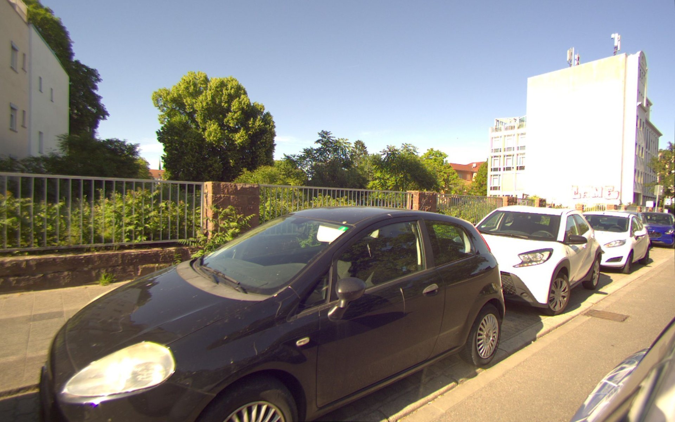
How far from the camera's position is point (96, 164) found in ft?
70.3

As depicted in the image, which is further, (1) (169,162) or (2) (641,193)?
(2) (641,193)

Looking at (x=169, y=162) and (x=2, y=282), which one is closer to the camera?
(x=2, y=282)

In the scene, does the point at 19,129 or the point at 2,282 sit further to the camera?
the point at 19,129

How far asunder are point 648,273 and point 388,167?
1637 centimetres

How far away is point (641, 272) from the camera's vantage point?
28.3 ft

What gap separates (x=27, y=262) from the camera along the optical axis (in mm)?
4939

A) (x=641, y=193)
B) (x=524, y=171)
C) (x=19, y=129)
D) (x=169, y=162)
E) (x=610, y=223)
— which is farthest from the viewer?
(x=524, y=171)

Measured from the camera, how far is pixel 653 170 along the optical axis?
6123 cm

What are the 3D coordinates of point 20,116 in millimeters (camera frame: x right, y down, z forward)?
(-20578, -5735, 23003)

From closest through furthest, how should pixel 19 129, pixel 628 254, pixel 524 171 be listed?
pixel 628 254, pixel 19 129, pixel 524 171

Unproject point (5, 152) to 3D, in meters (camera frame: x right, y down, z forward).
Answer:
(-19.69, -3.16, 20.99)

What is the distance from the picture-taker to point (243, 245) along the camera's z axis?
3.14 metres

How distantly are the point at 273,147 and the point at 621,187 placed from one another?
48.9m

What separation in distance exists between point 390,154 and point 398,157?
43.2 inches

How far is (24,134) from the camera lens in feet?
77.4

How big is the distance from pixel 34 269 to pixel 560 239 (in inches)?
309

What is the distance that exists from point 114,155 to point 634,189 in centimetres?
6016

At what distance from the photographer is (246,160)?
52590 mm

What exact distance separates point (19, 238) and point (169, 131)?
154 ft

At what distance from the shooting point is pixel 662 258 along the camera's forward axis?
11.1m

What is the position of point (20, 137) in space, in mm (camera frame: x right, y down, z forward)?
(-20651, -4418, 23036)

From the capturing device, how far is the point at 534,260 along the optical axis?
198 inches
